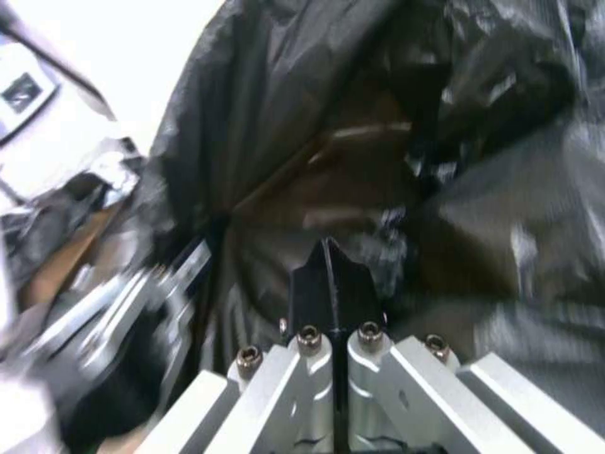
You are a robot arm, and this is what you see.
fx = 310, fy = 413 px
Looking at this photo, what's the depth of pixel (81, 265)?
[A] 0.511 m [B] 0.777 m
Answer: [B]
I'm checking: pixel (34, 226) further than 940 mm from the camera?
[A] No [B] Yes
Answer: [A]
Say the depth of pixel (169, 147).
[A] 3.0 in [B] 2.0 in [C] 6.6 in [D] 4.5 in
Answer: [C]
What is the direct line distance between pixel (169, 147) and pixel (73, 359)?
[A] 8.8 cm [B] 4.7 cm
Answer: [A]
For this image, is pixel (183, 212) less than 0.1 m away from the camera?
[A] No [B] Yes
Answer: [A]
